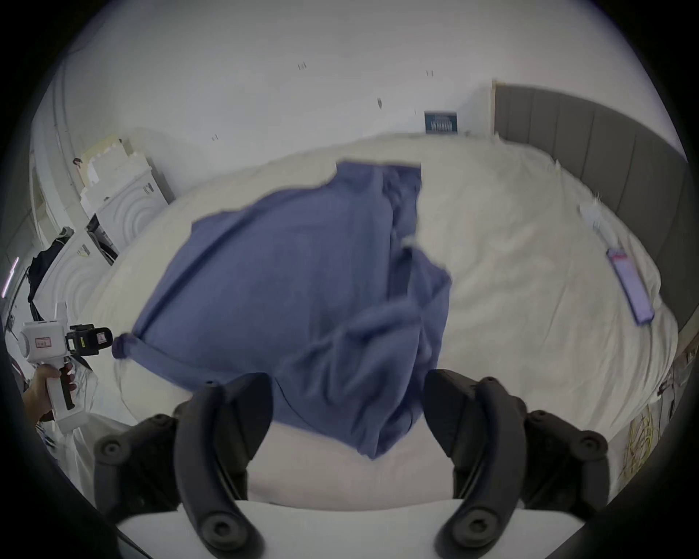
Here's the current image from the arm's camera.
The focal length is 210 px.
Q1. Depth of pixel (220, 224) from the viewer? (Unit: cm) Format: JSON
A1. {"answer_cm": 42.8}

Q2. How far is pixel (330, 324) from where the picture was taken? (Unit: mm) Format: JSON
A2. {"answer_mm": 225}

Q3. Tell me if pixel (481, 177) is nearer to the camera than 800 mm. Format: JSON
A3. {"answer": true}

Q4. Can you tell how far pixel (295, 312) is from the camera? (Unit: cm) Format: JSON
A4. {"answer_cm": 24.4}

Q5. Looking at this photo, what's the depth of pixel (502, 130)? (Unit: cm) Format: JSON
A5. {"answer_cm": 60.5}

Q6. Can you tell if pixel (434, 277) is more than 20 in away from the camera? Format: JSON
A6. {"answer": false}

